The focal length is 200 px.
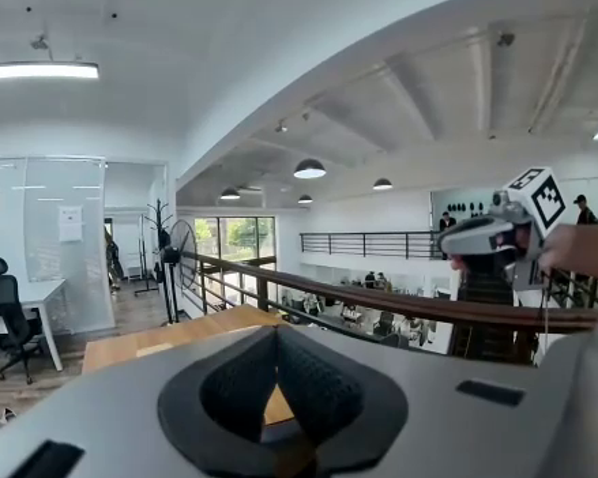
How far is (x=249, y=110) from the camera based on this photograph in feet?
4.52

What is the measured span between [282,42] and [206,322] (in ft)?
6.34

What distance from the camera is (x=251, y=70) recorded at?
4.517ft

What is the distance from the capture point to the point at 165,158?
2738mm

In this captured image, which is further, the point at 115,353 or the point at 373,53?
the point at 373,53

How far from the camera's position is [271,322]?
44.14 inches

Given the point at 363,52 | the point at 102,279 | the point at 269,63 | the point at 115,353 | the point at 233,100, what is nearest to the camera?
the point at 115,353

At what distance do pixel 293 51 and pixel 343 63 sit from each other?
40.2 cm

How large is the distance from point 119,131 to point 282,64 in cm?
280.7

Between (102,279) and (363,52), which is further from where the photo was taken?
(102,279)

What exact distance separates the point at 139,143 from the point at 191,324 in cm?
301.8

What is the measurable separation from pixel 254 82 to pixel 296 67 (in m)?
0.49

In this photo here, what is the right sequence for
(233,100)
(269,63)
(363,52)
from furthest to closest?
1. (233,100)
2. (269,63)
3. (363,52)

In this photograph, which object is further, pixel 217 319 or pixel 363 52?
pixel 217 319

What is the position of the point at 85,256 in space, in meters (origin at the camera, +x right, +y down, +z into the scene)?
(-2.818, 0.268, 1.886)

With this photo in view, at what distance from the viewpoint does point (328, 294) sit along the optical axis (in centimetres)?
104.1

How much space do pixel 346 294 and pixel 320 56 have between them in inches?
50.13

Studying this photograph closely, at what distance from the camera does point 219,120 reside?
1.77 meters

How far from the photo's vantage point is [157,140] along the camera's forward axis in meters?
2.62

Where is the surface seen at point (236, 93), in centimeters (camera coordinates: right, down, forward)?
(-53.6, -131.6, 154.2)

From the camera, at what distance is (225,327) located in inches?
40.68

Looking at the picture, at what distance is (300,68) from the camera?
100.7cm

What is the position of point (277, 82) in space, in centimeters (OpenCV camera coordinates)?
(-12.3, -104.6, 115.6)
